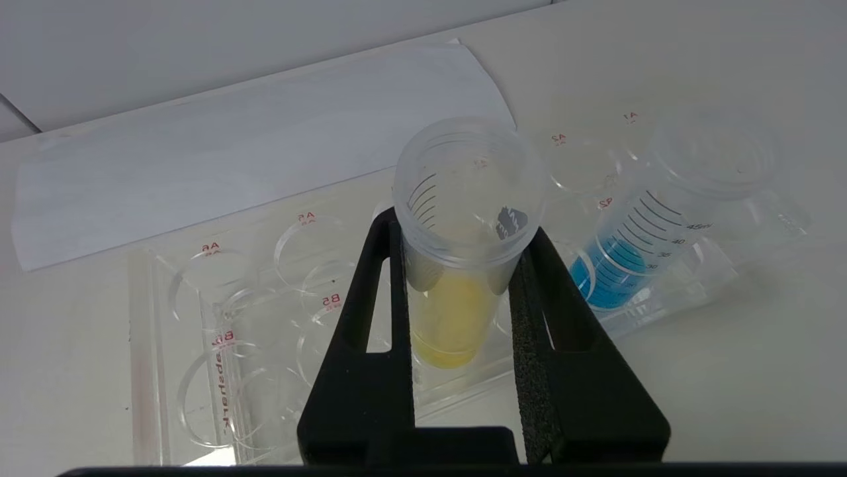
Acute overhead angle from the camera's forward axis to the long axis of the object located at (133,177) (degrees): 69°
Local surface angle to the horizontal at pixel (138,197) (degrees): 2°
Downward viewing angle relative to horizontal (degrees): 60°
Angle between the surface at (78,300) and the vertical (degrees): 90°
